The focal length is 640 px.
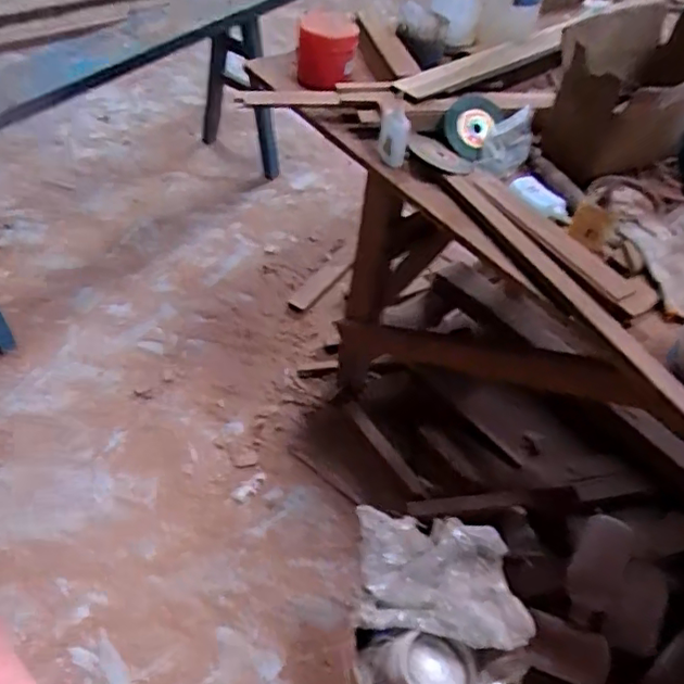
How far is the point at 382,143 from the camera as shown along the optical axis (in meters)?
0.94

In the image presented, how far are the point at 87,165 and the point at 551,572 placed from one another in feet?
5.45

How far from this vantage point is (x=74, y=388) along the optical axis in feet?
4.80

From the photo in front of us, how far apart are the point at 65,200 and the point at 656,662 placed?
1830mm

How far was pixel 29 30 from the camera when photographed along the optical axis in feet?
7.39

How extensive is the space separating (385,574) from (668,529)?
2.338 feet

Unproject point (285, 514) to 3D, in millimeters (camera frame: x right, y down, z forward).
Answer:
(-117, 354, 1324)

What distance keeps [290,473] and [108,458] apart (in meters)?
0.39

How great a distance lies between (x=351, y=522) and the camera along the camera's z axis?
1.31 meters

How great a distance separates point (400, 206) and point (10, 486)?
0.96m

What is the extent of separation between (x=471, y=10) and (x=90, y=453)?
1.15m

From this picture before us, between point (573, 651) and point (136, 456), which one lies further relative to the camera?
point (136, 456)

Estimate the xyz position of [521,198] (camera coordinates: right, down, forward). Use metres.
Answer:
(0.248, -0.198, 0.886)

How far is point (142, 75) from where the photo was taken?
2.25 m

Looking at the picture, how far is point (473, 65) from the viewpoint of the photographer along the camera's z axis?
41.51 inches

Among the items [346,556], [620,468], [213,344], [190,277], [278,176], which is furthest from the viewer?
[278,176]

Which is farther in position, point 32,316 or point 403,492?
point 32,316

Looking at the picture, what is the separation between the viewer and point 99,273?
5.518ft

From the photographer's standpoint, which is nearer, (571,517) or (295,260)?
(571,517)

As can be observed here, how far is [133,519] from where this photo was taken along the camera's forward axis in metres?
1.28

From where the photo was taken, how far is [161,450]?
1392mm

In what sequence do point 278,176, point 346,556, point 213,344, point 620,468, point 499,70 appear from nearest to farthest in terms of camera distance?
point 499,70, point 346,556, point 620,468, point 213,344, point 278,176

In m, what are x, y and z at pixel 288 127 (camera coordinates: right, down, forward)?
(-0.190, -0.759, 2.274)
